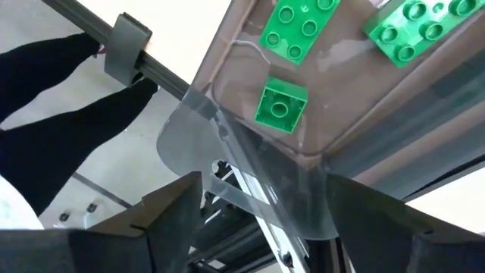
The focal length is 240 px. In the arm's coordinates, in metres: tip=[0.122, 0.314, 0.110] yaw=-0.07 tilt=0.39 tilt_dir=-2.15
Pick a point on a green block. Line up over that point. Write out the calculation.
Green block: at (283, 99)
Spot straight below the gripper: (285, 73)
Offset right in the picture ≈ 0.002 m
Offset up in the picture ≈ -0.012 m
Picture right, in the arm's axes = (cos(yaw), sin(yaw)) = (cos(-0.07), sin(-0.07)) = (0.998, -0.070)
Picture up, in the arm's axes = (-sin(yaw), cos(yaw)) = (0.070, 0.998)
Move = offset right · picture right + offset up · picture up = 0.002 · (0.998, -0.070) + (-0.012) · (0.070, 0.998) = (0.001, -0.012) m
Goal = tip + move = (0.122, 0.314) + (0.001, -0.012) = (0.123, 0.302) m
Length of the move = √(0.001² + (-0.012)²) = 0.012 m
Lined up before moving (within 0.02 m)? 0.012 < 0.02, so yes
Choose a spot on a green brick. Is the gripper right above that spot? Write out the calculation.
Green brick: at (411, 23)
Spot straight below the gripper: (285, 73)
Offset right in the picture ≈ 0.069 m
Offset up in the picture ≈ 0.046 m
Picture right, in the arm's axes = (cos(yaw), sin(yaw)) = (cos(-0.07), sin(-0.07)) = (0.998, -0.070)
Picture up, in the arm's axes = (-sin(yaw), cos(yaw)) = (0.070, 0.998)
Move = offset right · picture right + offset up · picture up = 0.069 · (0.998, -0.070) + 0.046 · (0.070, 0.998) = (0.072, 0.041) m
Goal = tip + move = (0.122, 0.314) + (0.072, 0.041) = (0.194, 0.355) m
Length of the move = √(0.072² + 0.041²) = 0.083 m
Lined up (within 0.02 m)? 0.083 ≥ 0.02, so no
